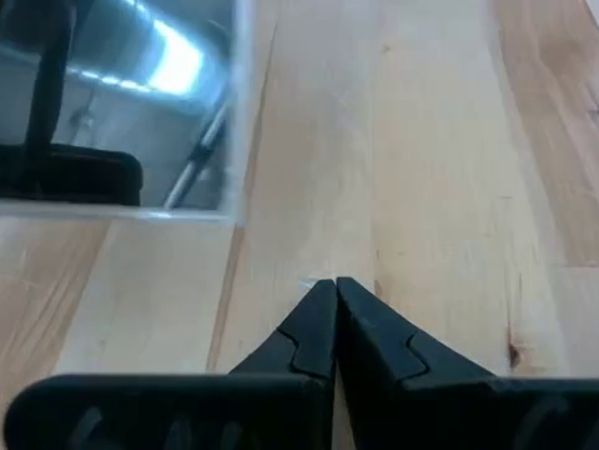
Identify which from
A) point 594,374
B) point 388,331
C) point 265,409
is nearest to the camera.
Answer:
point 265,409

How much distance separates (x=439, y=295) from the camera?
107 mm

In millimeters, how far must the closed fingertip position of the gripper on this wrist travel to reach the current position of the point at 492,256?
44

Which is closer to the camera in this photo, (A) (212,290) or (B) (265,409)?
(B) (265,409)

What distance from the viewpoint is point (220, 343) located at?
4.20 inches

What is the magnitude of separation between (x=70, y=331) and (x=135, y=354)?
2.0 centimetres

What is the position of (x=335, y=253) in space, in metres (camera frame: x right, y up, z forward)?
(0.010, -0.008, 0.117)

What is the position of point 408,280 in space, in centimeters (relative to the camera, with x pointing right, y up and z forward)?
(3.0, -1.5, 11.0)

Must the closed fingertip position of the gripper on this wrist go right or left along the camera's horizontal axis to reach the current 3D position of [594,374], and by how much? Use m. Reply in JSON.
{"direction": "right", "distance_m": 0.060}

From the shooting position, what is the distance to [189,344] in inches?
4.20

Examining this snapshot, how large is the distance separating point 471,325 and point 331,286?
38 mm

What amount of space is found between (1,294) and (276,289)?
0.078 m

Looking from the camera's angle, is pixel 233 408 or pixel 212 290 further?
pixel 212 290

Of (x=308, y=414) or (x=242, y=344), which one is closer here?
(x=308, y=414)

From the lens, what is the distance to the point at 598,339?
9.8 centimetres

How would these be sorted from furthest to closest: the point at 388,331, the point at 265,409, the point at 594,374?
the point at 594,374 > the point at 388,331 > the point at 265,409

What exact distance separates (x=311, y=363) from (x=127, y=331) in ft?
0.220

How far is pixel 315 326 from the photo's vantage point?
0.076 metres

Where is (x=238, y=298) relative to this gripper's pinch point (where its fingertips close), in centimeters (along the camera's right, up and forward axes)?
(-2.7, 0.0, 0.2)

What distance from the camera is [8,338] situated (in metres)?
0.108

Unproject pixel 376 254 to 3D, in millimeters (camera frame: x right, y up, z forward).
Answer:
(22, -8, 115)

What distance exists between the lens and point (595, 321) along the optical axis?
0.100 meters

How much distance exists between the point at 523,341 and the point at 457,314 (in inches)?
0.66

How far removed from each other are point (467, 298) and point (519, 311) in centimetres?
1.3

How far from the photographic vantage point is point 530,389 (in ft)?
0.114

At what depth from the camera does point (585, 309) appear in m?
0.101
